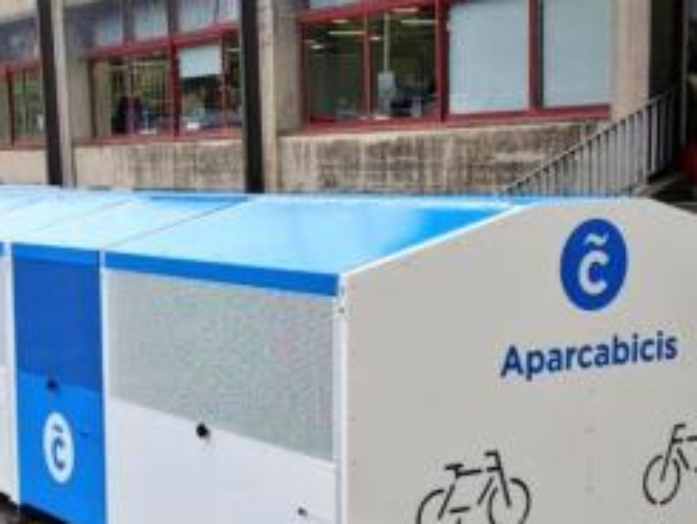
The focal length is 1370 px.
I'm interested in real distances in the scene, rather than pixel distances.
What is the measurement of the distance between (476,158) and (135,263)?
1038 cm

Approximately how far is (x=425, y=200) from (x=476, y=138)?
1043 centimetres

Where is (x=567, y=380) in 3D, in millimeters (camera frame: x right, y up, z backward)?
(864, -468, -5442)

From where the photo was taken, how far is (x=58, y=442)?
6899mm

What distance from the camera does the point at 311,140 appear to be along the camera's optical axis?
62.7 ft

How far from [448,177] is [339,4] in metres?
3.51

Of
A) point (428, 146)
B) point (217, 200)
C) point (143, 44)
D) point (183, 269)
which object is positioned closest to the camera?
point (183, 269)

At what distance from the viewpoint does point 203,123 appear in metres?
22.4

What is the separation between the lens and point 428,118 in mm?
17582

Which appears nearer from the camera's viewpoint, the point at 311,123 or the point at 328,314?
the point at 328,314

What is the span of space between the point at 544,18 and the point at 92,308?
397 inches

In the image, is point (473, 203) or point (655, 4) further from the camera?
point (655, 4)

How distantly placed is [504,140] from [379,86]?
10.1 feet

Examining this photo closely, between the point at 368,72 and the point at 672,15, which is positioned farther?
the point at 368,72

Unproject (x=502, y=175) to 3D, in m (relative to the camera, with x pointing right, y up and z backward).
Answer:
(1.75, 0.99, -15.85)

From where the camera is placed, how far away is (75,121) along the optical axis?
2563 centimetres

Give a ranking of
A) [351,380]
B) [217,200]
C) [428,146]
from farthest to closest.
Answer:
[428,146]
[217,200]
[351,380]

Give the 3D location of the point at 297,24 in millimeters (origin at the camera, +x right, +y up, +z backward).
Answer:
(-741, 3387, -19743)

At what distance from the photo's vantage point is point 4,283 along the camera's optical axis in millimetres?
7392

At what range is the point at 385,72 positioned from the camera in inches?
722

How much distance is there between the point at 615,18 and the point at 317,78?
6476 mm

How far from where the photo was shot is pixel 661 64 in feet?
45.3

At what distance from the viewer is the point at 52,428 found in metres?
6.94
